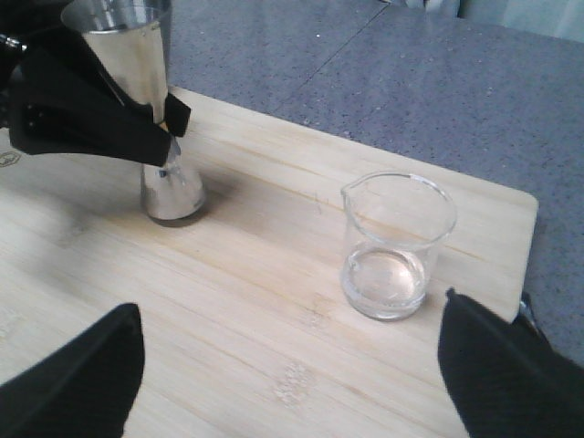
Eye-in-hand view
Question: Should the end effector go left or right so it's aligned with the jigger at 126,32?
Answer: Left.

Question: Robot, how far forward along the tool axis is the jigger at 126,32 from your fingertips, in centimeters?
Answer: Approx. 10.0 cm.

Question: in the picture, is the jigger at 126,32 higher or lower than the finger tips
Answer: Higher.

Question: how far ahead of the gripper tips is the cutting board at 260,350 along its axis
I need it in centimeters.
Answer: Approx. 7.6 cm.

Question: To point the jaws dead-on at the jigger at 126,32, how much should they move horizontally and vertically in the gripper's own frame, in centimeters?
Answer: Left: 6.8 cm; up: 7.4 cm.

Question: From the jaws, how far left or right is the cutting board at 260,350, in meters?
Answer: Left: 0.016 m.

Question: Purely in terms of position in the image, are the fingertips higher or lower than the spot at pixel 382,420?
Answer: Higher.

